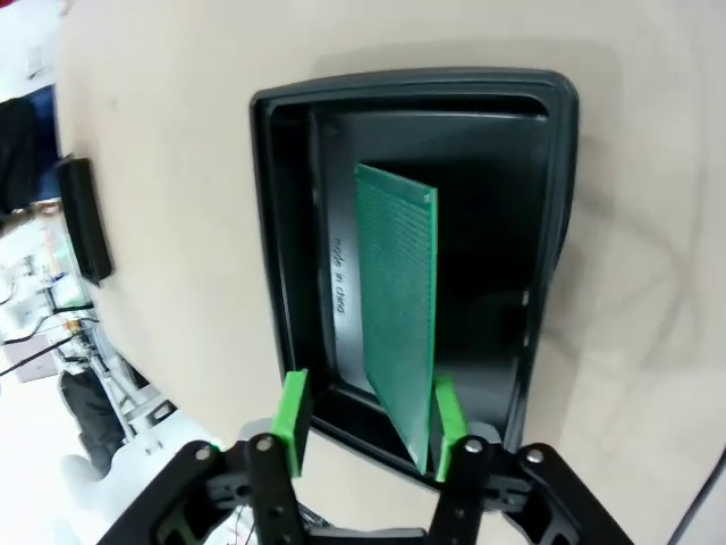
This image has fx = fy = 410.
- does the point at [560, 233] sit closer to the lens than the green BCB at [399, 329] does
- yep
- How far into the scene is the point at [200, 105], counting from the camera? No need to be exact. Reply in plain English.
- That's 244 mm.
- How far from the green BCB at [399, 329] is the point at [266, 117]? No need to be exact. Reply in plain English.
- About 112 mm.
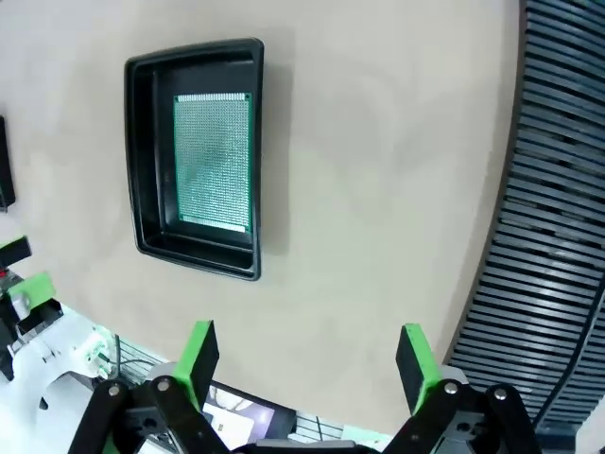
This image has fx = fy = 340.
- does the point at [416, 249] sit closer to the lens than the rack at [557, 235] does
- nope
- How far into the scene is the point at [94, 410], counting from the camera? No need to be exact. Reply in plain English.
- That's 75 mm.
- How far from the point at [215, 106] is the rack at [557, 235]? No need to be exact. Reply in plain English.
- About 282 mm.
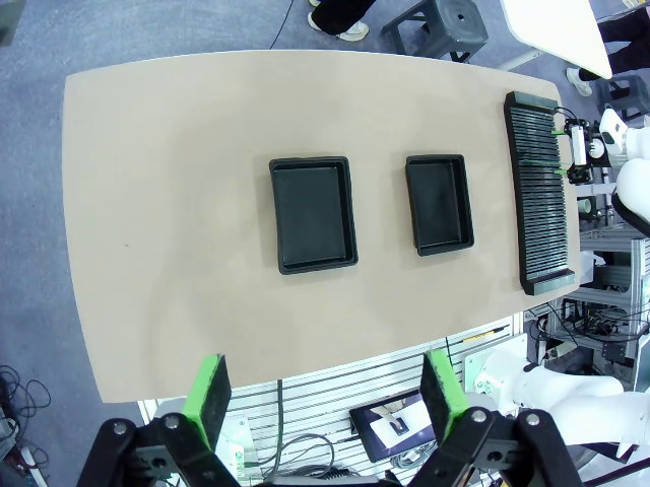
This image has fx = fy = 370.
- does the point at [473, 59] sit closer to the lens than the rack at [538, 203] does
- nope
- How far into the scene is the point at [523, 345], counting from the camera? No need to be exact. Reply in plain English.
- That's 964 mm.
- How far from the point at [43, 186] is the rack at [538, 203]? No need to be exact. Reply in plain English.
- About 1746 mm.
